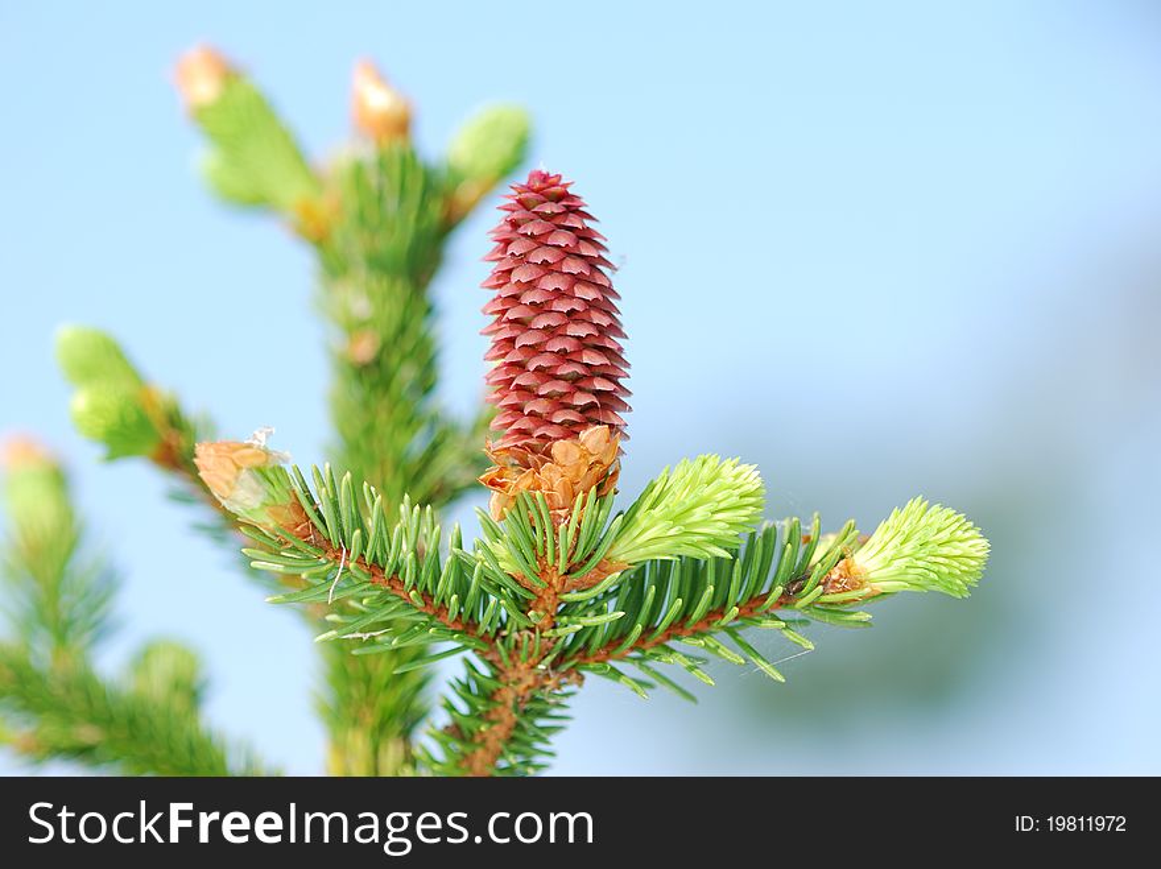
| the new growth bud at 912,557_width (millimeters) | 12 |
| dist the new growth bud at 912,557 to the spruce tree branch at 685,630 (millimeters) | 35 |
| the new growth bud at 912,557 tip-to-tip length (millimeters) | 24 |
